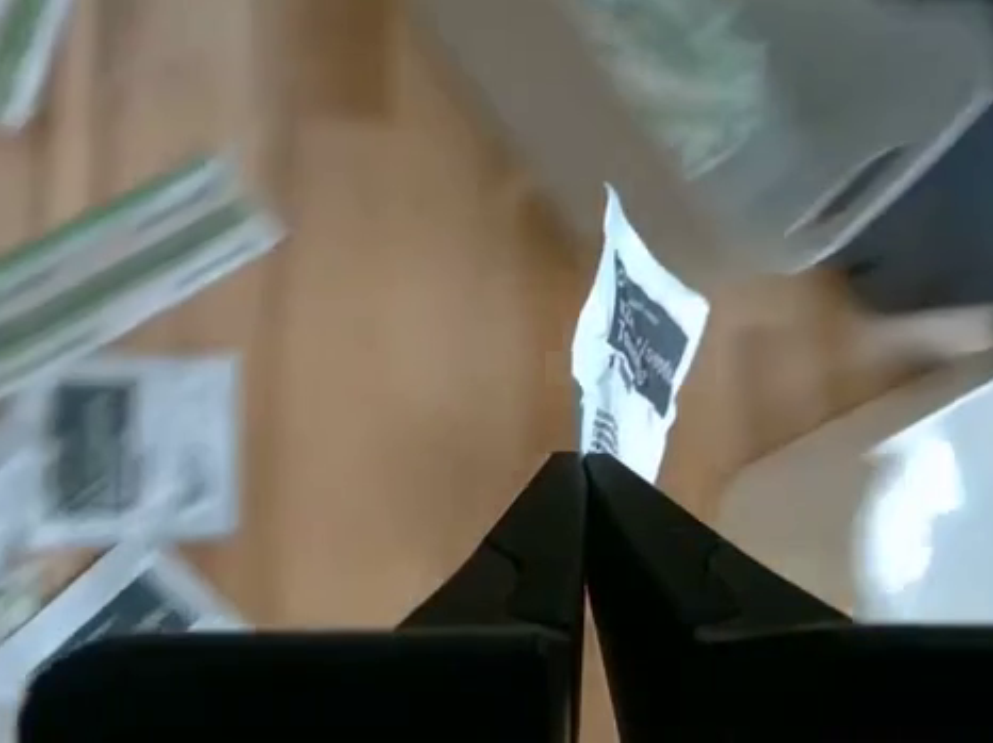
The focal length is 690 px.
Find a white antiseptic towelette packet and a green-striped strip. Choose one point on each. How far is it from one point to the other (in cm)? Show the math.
White antiseptic towelette packet: pixel (35, 307), depth ~ 18.2 cm
Green-striped strip: pixel (124, 275), depth ~ 19.1 cm
Offset in the image plane ~ 2.1 cm
Depth offset = 19.1 - 18.2 = 0.9 cm
Total distance = sqrt(offset in the image plane**2 + depth offset**2) = sqrt(2.1**2 + 0.9**2) = 2.3 cm
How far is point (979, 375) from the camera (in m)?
0.26
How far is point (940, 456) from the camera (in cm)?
30.2
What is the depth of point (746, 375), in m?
0.27
